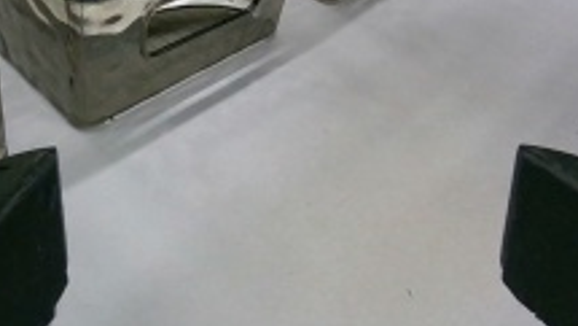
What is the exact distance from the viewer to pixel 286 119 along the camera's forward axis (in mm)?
317

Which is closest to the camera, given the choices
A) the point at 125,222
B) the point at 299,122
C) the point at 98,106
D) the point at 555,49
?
the point at 125,222

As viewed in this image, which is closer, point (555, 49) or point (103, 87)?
point (103, 87)

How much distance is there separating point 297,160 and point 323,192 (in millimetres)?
23

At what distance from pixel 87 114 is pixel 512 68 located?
0.924 ft

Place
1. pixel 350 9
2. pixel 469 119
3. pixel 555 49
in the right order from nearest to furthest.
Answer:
pixel 469 119 → pixel 350 9 → pixel 555 49

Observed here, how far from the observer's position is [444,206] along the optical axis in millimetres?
304

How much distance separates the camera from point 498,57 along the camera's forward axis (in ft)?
1.339

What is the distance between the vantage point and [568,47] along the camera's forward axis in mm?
438

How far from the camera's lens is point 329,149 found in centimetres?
31.1

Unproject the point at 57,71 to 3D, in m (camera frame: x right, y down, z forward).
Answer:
(-0.107, -0.042, 0.260)

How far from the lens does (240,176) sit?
0.932 feet

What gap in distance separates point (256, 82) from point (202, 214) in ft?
0.327

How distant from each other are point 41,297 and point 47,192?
16mm

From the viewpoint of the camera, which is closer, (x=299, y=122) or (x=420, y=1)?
(x=299, y=122)

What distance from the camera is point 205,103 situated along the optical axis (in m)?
0.310

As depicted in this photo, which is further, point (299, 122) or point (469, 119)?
point (469, 119)

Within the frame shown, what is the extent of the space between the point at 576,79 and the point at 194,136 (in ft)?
0.895

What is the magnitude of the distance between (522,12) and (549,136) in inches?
5.42

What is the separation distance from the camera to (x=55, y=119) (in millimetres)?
277

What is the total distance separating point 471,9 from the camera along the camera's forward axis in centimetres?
44.4

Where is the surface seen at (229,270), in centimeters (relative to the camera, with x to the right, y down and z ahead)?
(-2.6, 4.5, 24.9)

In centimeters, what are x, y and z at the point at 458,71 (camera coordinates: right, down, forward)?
(10.8, -6.0, 38.6)
